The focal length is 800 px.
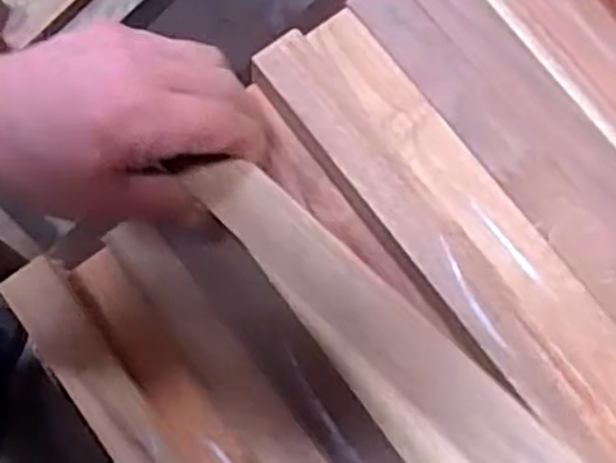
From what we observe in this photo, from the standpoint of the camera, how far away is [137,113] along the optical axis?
32.5 cm

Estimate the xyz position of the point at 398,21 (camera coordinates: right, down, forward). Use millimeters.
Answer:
(48, -112, 431)

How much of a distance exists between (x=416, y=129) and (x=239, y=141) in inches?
4.28

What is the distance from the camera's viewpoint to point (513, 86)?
42.6 cm

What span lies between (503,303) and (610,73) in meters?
0.14

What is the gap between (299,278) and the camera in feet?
1.17

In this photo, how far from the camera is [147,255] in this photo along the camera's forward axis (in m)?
0.46

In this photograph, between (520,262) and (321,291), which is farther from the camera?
(520,262)

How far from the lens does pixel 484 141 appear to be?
1.371ft

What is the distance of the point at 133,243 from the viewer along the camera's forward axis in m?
0.46

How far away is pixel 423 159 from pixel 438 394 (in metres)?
0.13

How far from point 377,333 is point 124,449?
0.500ft

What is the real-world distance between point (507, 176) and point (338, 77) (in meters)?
0.10

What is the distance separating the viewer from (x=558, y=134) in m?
0.42

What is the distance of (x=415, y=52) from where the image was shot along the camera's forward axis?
0.43 meters

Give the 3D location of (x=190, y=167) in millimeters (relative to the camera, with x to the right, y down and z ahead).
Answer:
(-55, -30, 368)

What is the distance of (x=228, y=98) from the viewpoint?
1.150ft

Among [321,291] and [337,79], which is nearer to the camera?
[321,291]

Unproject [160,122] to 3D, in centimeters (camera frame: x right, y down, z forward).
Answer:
(-6.2, -4.5, 32.9)

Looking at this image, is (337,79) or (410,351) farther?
(337,79)

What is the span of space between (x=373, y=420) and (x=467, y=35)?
20.8 centimetres
